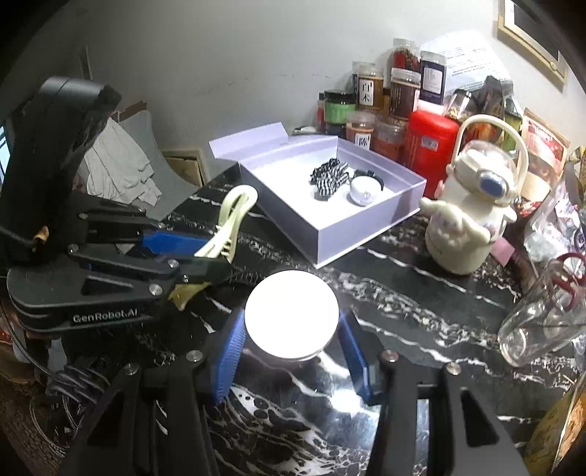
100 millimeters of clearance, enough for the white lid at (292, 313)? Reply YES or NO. YES
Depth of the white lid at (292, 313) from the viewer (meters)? About 0.113 meters
